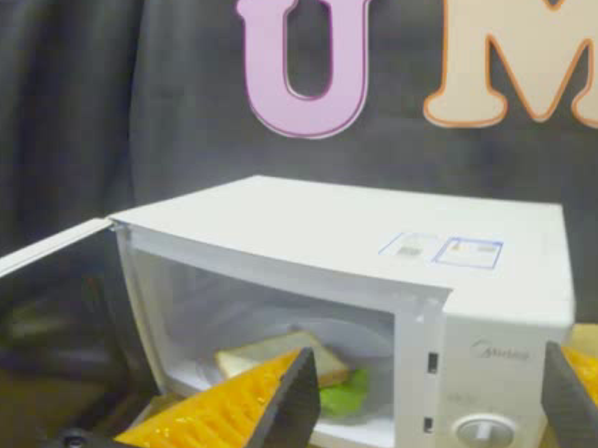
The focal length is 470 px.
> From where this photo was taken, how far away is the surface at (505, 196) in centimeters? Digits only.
62.0
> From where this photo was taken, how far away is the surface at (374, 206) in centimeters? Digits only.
49.1
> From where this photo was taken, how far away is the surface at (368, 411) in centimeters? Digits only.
42.2
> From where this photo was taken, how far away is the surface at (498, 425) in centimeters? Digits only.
26.3
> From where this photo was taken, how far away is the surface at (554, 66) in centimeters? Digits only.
52.5
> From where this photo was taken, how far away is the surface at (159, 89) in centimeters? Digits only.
95.0
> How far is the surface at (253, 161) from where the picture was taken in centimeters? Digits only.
85.1
